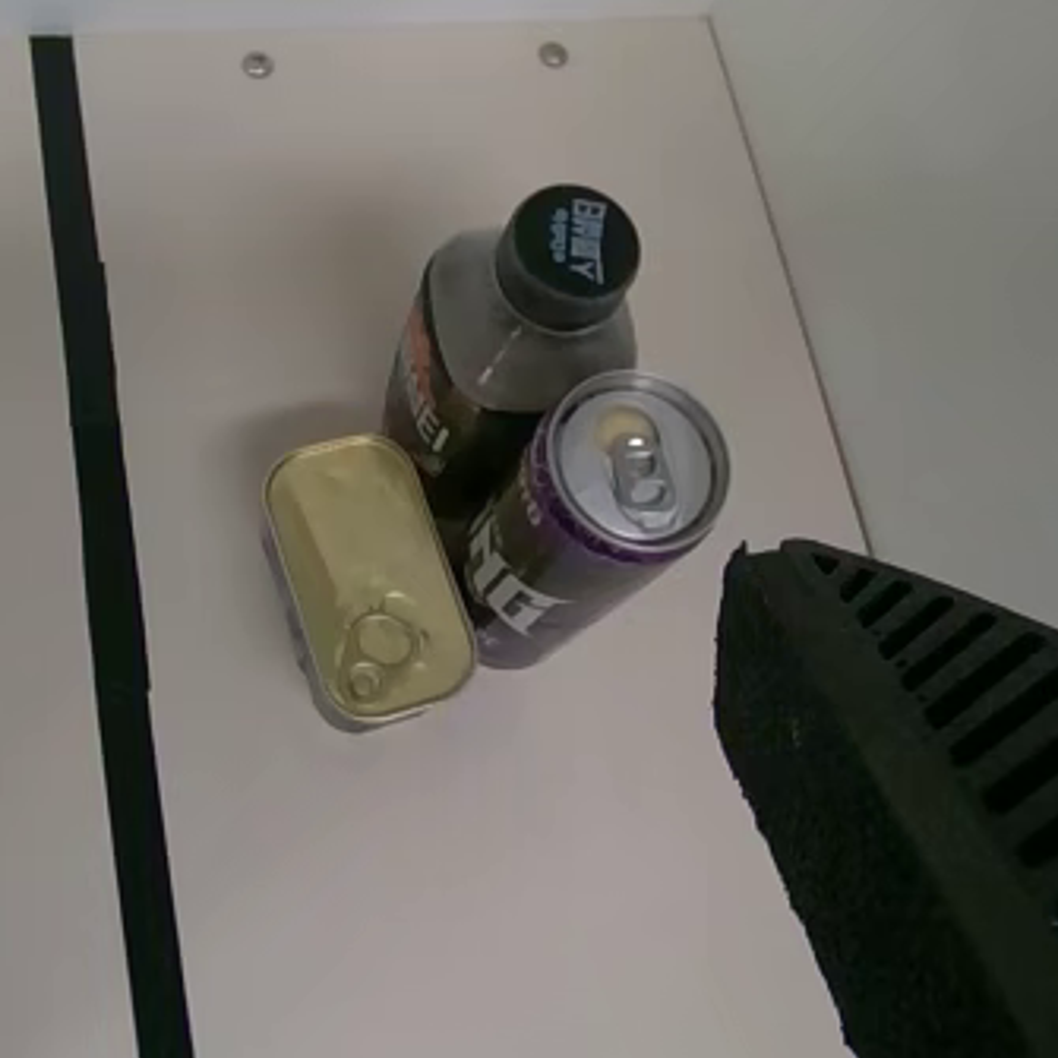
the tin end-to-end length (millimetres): 102
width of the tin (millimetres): 58
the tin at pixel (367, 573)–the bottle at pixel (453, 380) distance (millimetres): 82
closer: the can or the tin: can
